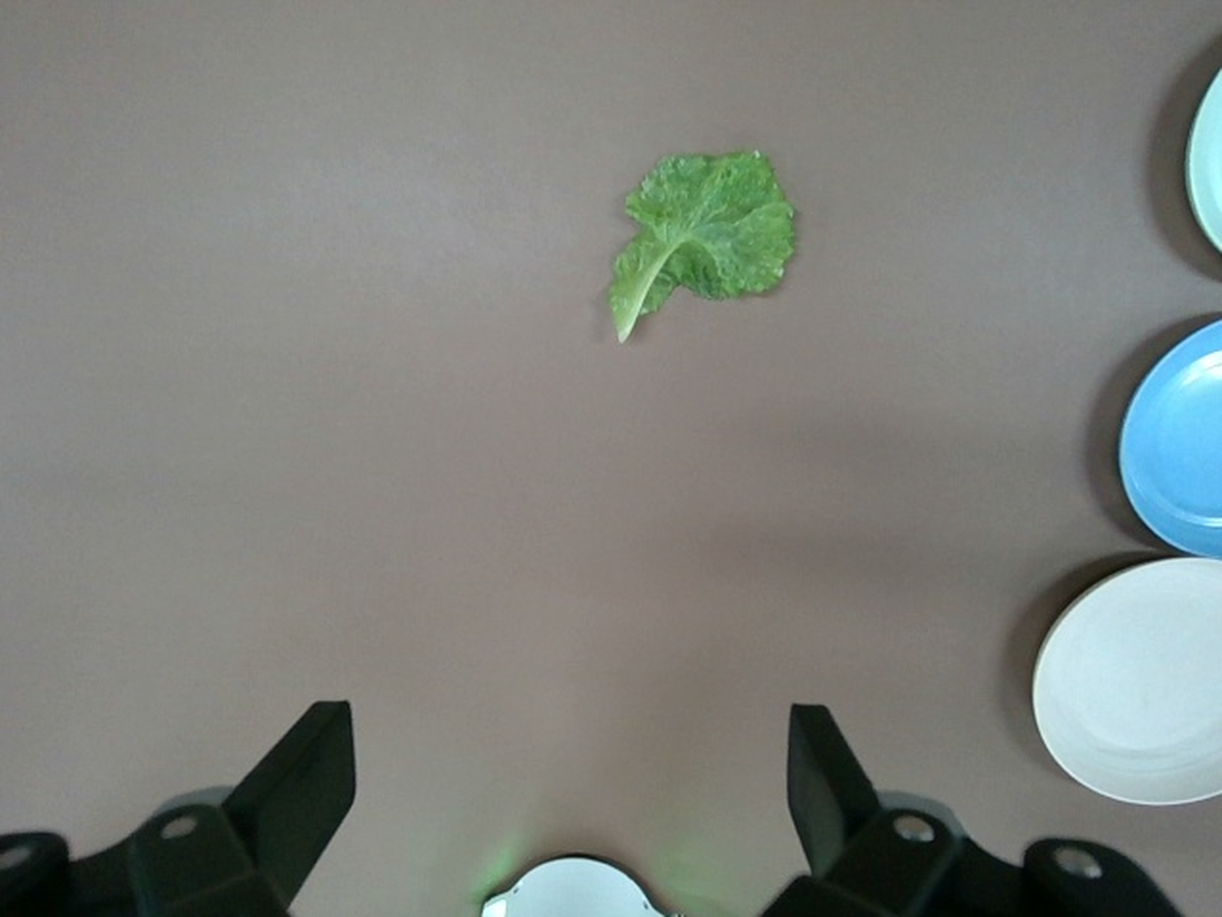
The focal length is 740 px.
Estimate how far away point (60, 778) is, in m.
0.714
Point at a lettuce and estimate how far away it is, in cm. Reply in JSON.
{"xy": [715, 214], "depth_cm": 56.6}
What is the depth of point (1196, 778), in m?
0.630
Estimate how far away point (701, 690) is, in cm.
66.1
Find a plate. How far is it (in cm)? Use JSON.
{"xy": [1127, 696], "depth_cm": 62.7}
